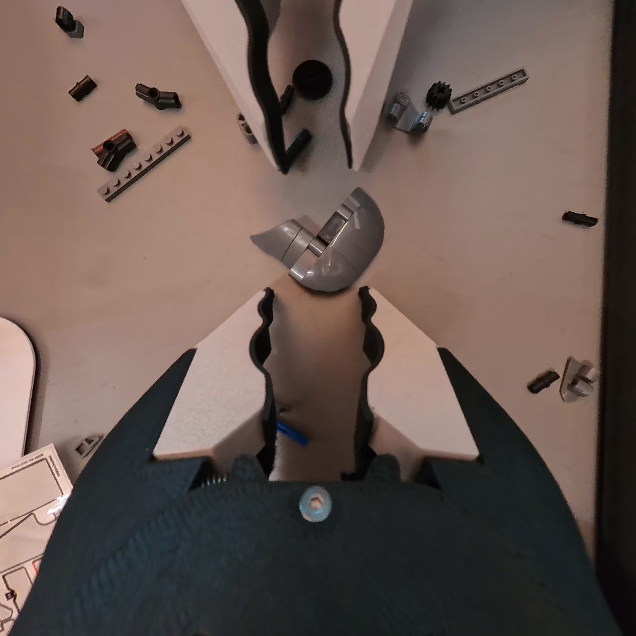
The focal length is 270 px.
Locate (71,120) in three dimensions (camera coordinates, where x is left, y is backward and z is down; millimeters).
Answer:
(153, -166, -123)

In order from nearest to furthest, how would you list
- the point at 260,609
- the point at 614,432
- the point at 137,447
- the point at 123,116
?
1. the point at 260,609
2. the point at 137,447
3. the point at 614,432
4. the point at 123,116

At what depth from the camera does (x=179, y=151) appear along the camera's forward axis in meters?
0.163

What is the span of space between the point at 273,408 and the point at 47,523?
175 mm

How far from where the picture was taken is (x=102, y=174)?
0.164 meters

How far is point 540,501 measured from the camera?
53 mm

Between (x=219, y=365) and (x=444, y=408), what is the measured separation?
0.219 ft

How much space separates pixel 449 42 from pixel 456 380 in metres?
0.207

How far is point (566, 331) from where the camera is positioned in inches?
6.02

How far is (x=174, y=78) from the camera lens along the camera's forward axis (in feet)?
0.542

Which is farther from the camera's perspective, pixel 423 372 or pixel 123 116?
pixel 123 116

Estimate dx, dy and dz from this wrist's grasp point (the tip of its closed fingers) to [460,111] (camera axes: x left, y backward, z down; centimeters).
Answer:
(-8.6, -0.9, -10.8)

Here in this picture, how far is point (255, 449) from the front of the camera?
74 mm

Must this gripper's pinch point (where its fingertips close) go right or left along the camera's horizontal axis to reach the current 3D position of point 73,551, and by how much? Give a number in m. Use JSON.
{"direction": "left", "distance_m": 0.043}

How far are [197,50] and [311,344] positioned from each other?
195mm

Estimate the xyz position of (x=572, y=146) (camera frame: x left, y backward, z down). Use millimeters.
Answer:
(-150, -157, -101)

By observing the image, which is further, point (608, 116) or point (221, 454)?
point (608, 116)

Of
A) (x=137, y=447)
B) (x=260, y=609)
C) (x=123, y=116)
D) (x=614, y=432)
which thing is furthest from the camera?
(x=123, y=116)

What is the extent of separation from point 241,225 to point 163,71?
4.31 inches

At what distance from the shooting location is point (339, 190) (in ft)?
0.526

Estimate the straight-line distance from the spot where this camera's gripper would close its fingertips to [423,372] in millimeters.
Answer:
83

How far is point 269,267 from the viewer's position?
15.9cm

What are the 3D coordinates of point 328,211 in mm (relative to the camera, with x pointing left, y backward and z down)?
(-6, -160, -64)

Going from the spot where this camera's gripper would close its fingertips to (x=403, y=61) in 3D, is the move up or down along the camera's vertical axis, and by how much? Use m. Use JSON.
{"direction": "up", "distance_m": 0.141}

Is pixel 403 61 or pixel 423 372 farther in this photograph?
pixel 403 61

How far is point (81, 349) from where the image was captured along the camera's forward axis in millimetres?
159

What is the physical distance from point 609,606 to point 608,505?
0.050m
